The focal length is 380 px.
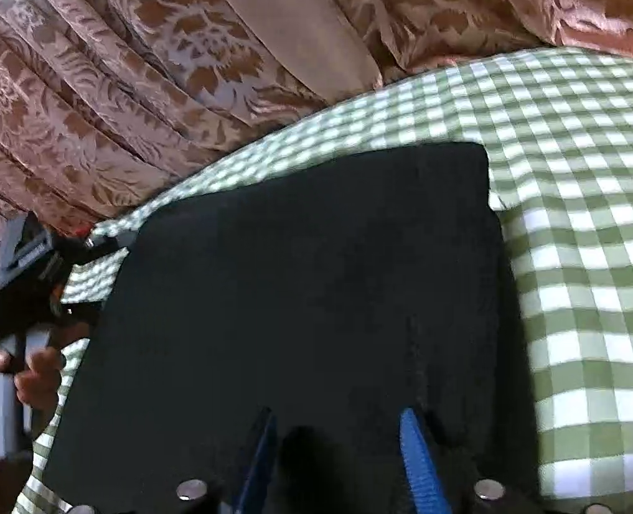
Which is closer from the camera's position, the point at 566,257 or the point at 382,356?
the point at 382,356

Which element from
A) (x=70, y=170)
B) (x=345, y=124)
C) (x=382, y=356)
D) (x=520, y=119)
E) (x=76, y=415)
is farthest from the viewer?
(x=70, y=170)

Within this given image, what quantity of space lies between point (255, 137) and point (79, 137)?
29.5 cm

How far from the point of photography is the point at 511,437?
0.110 metres

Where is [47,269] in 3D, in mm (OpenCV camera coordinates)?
(-203, 0, 238)

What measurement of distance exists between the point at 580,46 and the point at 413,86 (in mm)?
195

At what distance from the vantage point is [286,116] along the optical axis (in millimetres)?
504

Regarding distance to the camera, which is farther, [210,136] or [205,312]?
[210,136]

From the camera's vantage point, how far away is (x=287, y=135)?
46.4 centimetres

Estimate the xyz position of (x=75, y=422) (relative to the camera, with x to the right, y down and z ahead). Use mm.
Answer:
(-154, 95, 188)

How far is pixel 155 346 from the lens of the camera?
19.7 centimetres

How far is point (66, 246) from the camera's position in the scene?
24.2 cm

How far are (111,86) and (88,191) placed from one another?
253 mm

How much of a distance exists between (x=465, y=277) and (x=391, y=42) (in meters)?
0.375

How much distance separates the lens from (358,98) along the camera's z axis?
17.31 inches

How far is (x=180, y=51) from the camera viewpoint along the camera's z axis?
1.336ft

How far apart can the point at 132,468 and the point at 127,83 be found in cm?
47.4

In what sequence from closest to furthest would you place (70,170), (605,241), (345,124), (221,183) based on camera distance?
(605,241), (345,124), (221,183), (70,170)

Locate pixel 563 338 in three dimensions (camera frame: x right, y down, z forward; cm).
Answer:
(10.5, 3.0, 13.5)

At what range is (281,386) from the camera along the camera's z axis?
0.138m

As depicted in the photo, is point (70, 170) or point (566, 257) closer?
point (566, 257)

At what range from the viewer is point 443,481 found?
6.9 cm

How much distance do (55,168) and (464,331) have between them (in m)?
0.709
